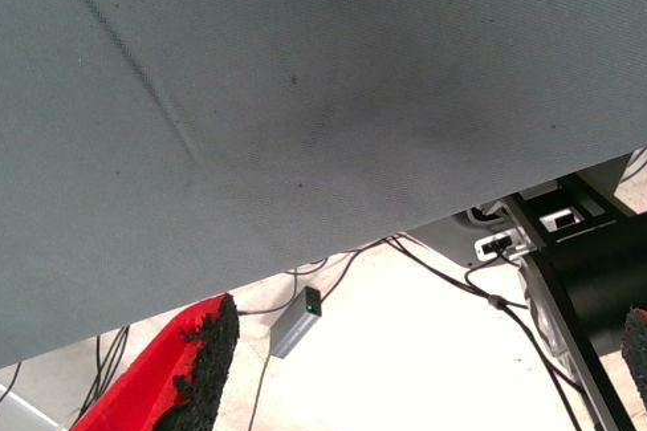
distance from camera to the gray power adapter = 139.1 cm.
